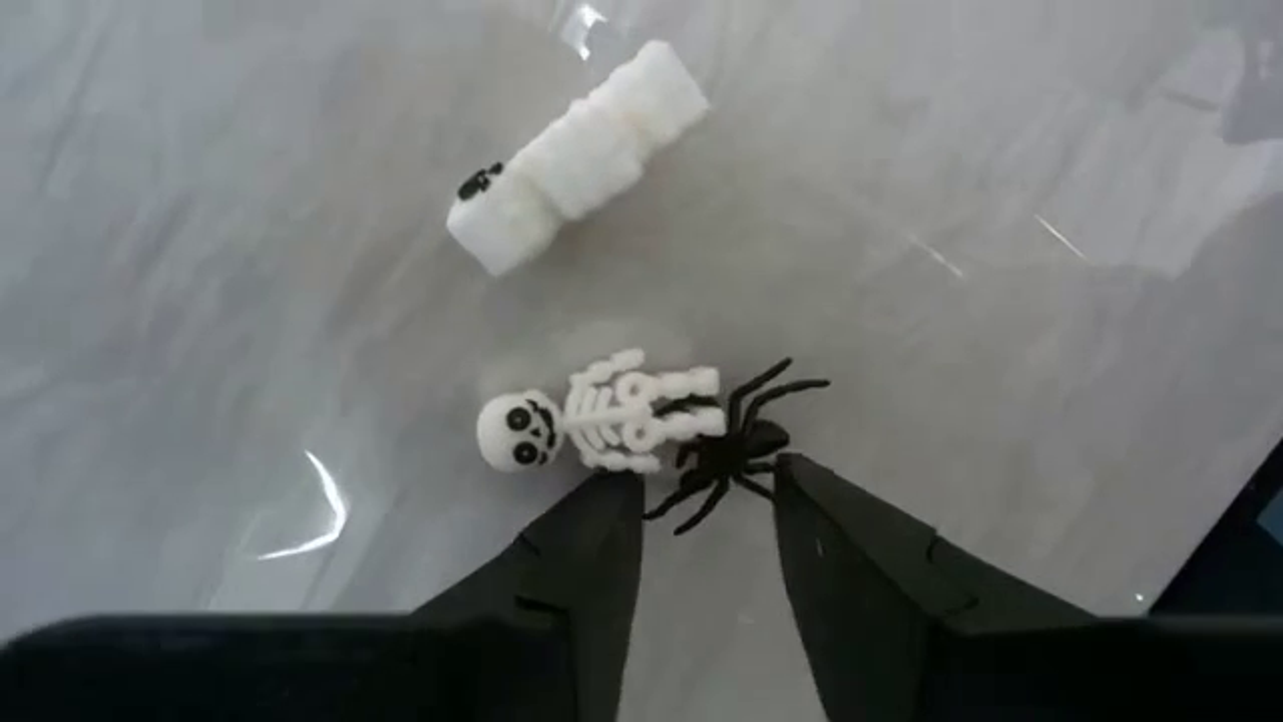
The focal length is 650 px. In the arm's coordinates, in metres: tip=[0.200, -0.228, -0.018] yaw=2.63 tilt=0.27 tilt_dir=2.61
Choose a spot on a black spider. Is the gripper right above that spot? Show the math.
Black spider: pixel (732, 454)
Going straight down, the gripper lands at: (707, 481)
Error right in the image ≈ 0.000 m
Error up in the image ≈ 0.010 m
Image right, in the arm's axes = (cos(yaw), sin(yaw)) = (cos(2.63), sin(2.63)) = (-0.872, 0.490)
Image up, in the arm's axes = (-sin(yaw), cos(yaw)) = (-0.490, -0.872)
Move = error right × image right + error up × image up = 0.000 × (-0.872, 0.490) + 0.010 × (-0.490, -0.872) = (-0.005, -0.009) m
Goal = tip + move = (0.200, -0.228) + (-0.005, -0.009) = (0.195, -0.237) m
Length of the move = √((-0.005)² + (-0.009)²) = 0.010 m
Lined up (within 0.02 m)? 0.010 < 0.02, so yes
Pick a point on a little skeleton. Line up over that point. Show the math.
Little skeleton: pixel (518, 452)
Going straight down, the gripper lands at: (707, 481)
Error right in the image ≈ -0.030 m
Error up in the image ≈ 0.017 m
Image right, in the arm's axes = (cos(yaw), sin(yaw)) = (cos(2.63), sin(2.63)) = (-0.872, 0.490)
Image up, in the arm's axes = (-sin(yaw), cos(yaw)) = (-0.490, -0.872)
Move = error right × image right + error up × image up = -0.030 × (-0.872, 0.490) + 0.017 × (-0.490, -0.872) = (0.018, -0.030) m
Goal = tip + move = (0.200, -0.228) + (0.018, -0.030) = (0.218, -0.258) m
Length of the move = √(0.018² + (-0.030)²) = 0.035 m
Lined up before moving (within 0.02 m)? 0.035 ≥ 0.02, so no
